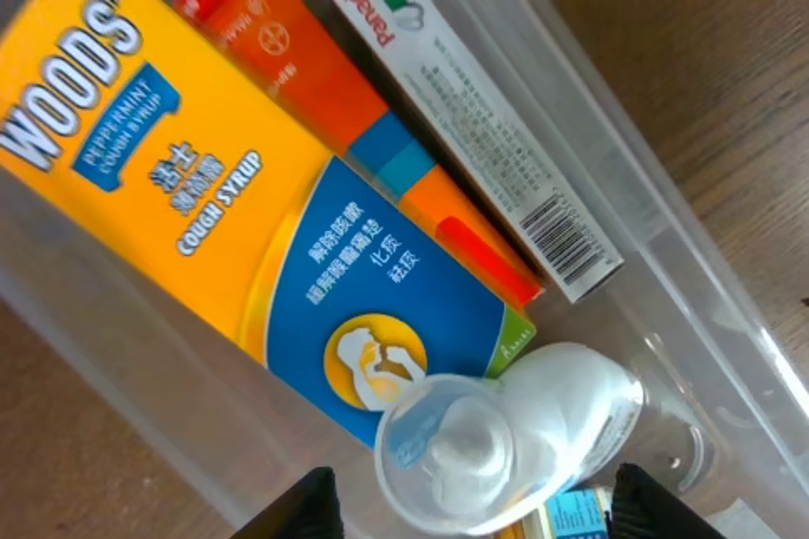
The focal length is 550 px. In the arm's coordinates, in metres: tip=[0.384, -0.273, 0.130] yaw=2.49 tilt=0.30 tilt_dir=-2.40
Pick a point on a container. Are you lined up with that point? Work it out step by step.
Container: at (670, 318)
Spot straight below the gripper: (469, 426)
Error right in the image: about 0.092 m
Error up in the image: about 0.005 m
Image right, in the arm's axes = (cos(yaw), sin(yaw)) = (cos(2.49), sin(2.49)) = (-0.795, 0.606)
Image up, in the arm's axes = (-sin(yaw), cos(yaw)) = (-0.606, -0.795)
Move = error right * image right + error up * image up = 0.092 * (-0.795, 0.606) + 0.005 * (-0.606, -0.795) = (-0.076, 0.052) m
Goal = tip + move = (0.384, -0.273) + (-0.076, 0.052) = (0.308, -0.221) m
Length of the move = sqrt((-0.076)^2 + 0.052^2) = 0.092 m
Lined up (within 0.02 m)? 0.092 >= 0.02, so no
